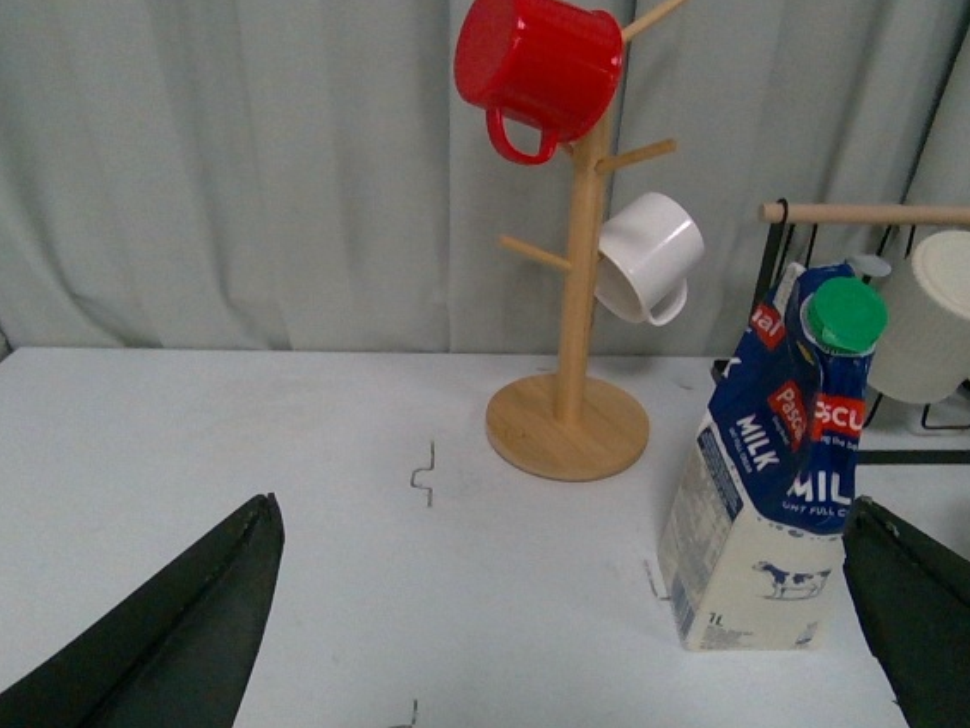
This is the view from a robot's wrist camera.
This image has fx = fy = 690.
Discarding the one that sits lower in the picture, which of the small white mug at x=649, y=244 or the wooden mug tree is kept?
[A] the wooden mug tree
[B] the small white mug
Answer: B
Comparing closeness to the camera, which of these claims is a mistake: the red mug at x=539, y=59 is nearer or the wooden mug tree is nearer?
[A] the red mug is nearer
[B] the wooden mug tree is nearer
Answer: B
